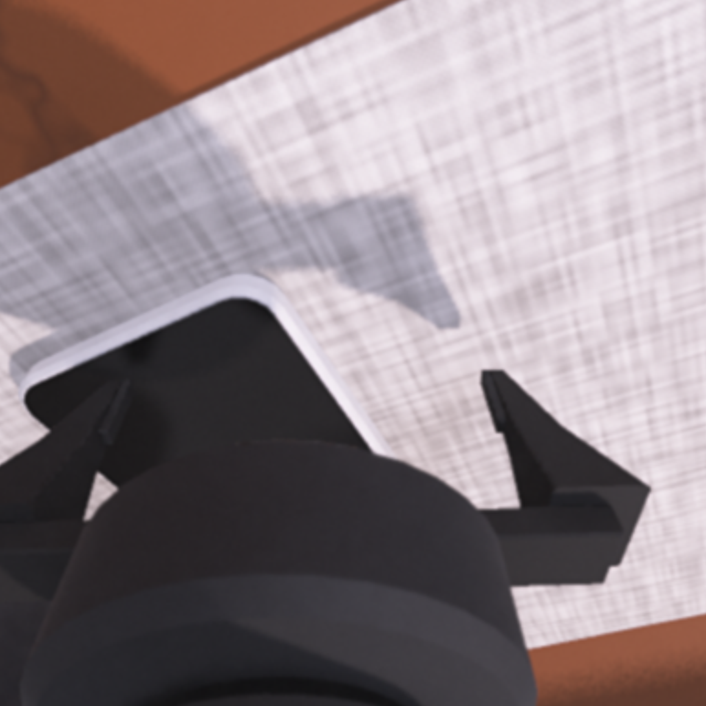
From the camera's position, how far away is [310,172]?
0.115 meters

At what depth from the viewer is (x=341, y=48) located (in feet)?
0.326

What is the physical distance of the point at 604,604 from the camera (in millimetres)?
236

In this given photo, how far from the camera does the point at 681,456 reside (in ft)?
0.584

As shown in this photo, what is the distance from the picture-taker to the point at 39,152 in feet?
0.371

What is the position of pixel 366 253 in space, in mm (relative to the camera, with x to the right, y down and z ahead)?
(3, -24, 128)

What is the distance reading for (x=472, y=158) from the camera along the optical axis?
0.114 meters

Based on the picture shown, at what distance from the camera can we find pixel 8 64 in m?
0.102

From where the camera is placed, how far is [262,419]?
152 millimetres

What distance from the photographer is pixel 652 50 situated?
10.1cm

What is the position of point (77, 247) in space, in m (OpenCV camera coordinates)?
(-0.063, -0.025, 0.126)
